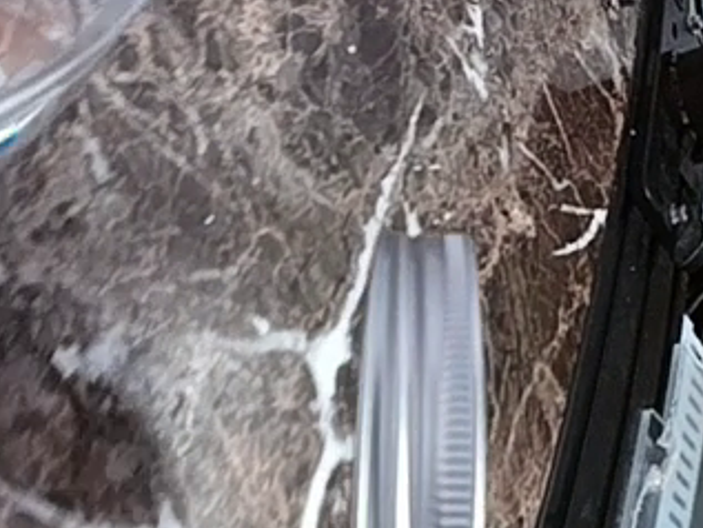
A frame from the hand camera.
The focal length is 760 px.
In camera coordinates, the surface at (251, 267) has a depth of 20 centimeters.
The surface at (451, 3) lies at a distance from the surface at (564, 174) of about 9 centimeters.
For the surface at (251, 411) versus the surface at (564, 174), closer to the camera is the surface at (251, 411).
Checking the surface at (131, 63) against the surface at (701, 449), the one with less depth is the surface at (131, 63).
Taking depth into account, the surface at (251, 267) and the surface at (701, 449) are 28 centimeters apart.
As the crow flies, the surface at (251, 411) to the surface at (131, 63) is 9 centimeters.
